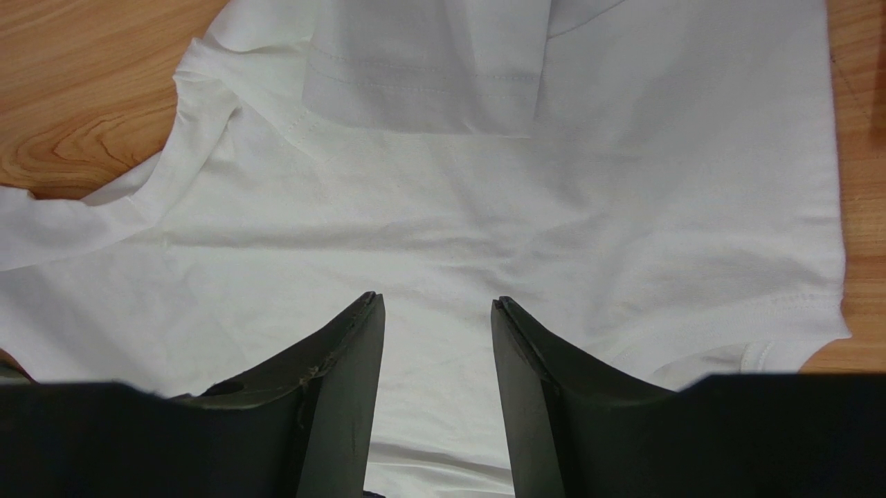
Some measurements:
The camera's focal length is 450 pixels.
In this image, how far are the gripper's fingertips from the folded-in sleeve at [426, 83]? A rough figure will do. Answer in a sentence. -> Measured at the fingertips, my distance to the folded-in sleeve at [426, 83] is 7cm.
